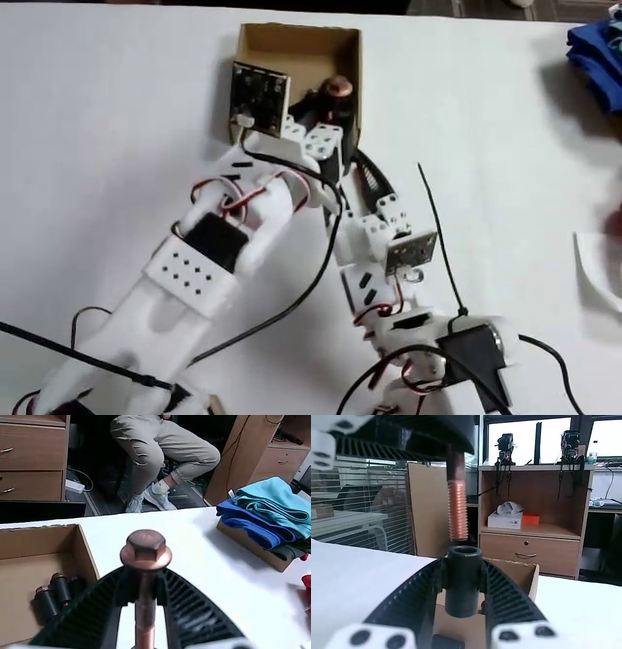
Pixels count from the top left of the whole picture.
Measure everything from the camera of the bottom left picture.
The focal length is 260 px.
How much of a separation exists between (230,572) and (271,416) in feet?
4.893

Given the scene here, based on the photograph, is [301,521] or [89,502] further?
[89,502]

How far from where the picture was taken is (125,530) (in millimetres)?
467

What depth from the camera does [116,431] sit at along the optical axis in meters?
1.530

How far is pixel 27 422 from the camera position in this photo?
97.6 cm

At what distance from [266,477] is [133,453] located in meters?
1.050

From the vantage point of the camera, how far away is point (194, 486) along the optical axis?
234.2cm

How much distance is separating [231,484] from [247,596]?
164.6cm

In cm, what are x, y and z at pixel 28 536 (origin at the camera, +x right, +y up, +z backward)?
(-16.6, -0.6, -34.7)

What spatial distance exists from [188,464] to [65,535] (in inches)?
57.67

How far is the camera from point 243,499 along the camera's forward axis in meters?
0.503

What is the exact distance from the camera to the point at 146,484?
1.569m

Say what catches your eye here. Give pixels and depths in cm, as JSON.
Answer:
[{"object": "box", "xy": [22, 545], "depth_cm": 35.1}, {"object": "copper bolt", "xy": [144, 556], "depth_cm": 11.1}]

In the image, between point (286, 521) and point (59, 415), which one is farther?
point (59, 415)

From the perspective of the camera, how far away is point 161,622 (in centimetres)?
34.2

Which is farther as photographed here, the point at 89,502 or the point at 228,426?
the point at 228,426

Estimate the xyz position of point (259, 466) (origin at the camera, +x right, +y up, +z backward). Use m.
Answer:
(0.700, 0.438, -1.768)

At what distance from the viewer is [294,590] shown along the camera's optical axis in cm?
45.7
